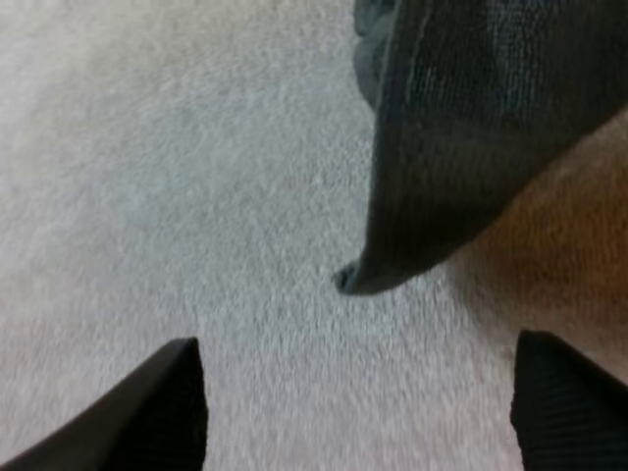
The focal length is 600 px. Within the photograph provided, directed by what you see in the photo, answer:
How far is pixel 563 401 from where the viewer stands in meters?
0.09

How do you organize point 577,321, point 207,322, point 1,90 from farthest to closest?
point 1,90 → point 207,322 → point 577,321

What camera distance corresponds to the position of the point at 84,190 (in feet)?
1.20

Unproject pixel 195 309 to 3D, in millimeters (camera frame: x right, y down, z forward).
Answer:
(-65, 33, 308)

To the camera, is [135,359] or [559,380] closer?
[559,380]

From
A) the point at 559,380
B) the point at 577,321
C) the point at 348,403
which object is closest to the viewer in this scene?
the point at 559,380

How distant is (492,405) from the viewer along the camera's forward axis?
0.729 feet

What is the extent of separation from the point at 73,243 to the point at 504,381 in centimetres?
26.8

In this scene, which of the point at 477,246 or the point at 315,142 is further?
the point at 315,142

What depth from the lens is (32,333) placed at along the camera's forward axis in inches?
15.07

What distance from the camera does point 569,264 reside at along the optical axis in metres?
0.21

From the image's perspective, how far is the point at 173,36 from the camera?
1.093 ft

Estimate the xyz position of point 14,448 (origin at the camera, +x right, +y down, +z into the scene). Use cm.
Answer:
(-19.6, 13.1, 38.5)

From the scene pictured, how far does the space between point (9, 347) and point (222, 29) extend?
25.0cm

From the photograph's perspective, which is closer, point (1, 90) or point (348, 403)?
point (348, 403)

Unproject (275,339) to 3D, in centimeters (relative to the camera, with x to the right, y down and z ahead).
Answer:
(-2.1, 4.4, 27.8)

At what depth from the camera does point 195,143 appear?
317 mm

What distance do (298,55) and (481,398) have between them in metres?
0.17

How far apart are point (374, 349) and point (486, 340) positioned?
48 millimetres

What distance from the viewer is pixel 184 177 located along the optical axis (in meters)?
0.32

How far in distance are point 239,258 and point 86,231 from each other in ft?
0.40

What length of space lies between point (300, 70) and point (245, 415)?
0.543 feet

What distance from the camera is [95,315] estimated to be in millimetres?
351
